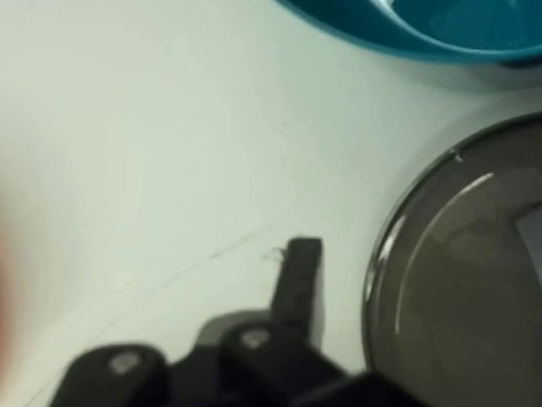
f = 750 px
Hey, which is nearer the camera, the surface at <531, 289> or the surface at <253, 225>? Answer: the surface at <531, 289>
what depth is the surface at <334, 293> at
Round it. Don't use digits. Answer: twenty-one centimetres
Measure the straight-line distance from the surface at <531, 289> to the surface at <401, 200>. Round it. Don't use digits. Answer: four centimetres
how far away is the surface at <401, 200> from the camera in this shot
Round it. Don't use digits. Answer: twenty centimetres
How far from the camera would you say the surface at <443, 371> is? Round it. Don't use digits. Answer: twenty centimetres
